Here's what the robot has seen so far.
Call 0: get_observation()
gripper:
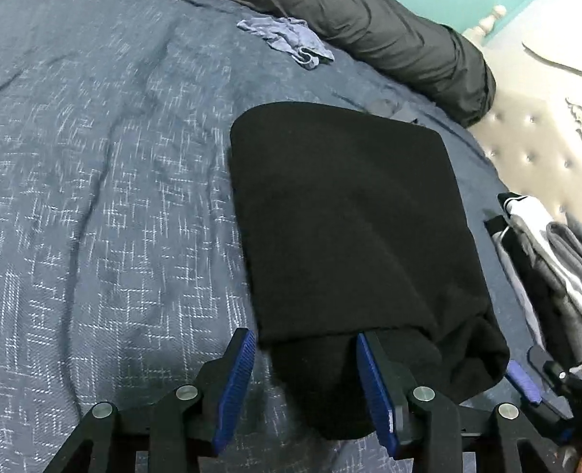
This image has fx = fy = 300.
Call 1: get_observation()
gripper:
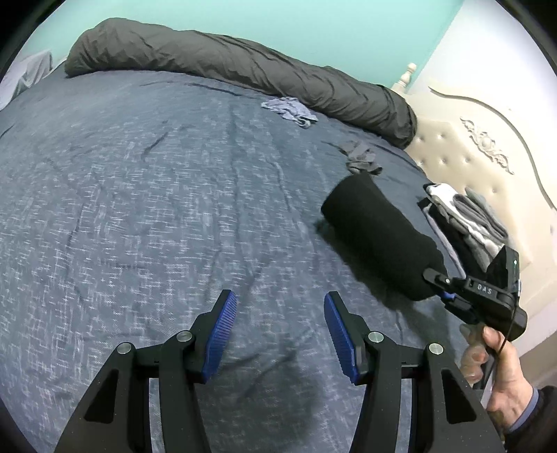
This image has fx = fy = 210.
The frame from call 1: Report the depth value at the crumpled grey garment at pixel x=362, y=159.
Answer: Approx. 572mm
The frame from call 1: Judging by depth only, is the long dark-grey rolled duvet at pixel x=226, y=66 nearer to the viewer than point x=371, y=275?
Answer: No
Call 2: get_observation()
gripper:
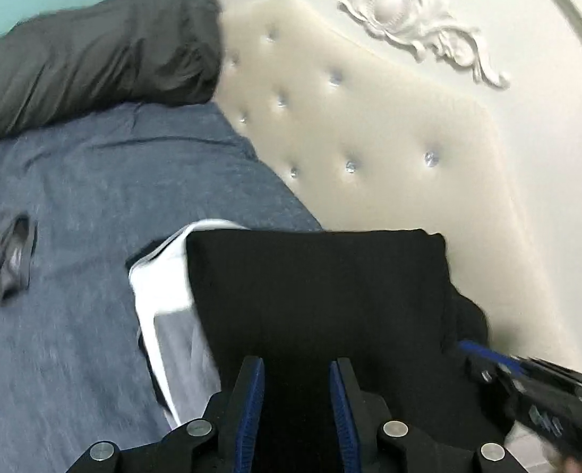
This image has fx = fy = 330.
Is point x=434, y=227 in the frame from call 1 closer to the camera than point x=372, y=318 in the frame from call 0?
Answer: No
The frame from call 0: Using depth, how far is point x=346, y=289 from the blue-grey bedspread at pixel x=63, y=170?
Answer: Approx. 191mm
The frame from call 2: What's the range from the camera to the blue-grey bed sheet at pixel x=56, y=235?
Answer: Approx. 430mm
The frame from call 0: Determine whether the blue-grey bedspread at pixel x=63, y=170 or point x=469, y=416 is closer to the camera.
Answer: Point x=469, y=416
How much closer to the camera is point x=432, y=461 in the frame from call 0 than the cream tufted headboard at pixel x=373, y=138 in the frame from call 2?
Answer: 398mm
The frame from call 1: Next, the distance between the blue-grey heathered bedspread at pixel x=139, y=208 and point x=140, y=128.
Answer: Approx. 215mm
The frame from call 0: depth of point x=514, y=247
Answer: Approx. 449mm
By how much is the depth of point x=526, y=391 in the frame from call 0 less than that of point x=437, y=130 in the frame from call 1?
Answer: 598mm
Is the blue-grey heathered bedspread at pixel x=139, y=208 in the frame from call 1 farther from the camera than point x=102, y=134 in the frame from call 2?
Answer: No
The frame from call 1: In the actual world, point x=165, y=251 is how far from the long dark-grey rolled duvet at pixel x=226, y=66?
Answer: Approx. 769mm
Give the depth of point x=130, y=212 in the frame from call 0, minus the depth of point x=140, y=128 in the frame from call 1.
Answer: -140mm
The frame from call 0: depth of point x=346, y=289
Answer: Approx. 137mm
